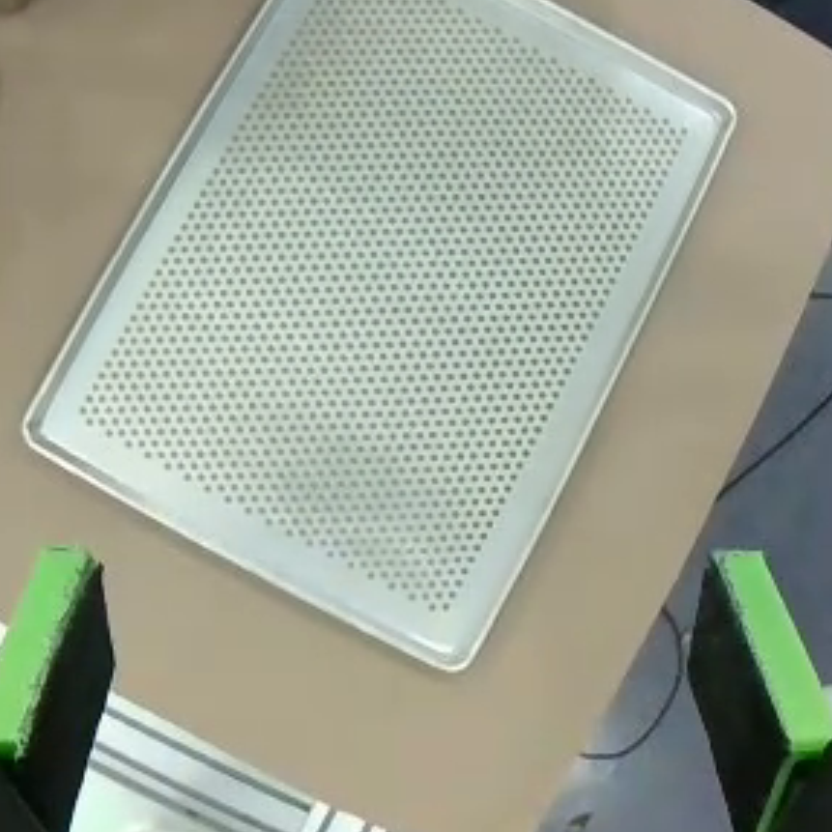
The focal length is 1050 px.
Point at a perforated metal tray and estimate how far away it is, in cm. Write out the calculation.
Pixel: (352, 340)
Edge pixels: (169, 164), (604, 395)
Size in pixels = √((604 − 169)² + (395 − 164)²) = 493 px
Actual size ≈ 30.8 cm
Depth = focal length × actual size ÷ size in pixels = 1050 × 30.8 ÷ 493 = 65.6 cm
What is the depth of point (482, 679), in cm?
61.3
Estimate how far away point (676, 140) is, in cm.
67.1
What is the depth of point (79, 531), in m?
0.612
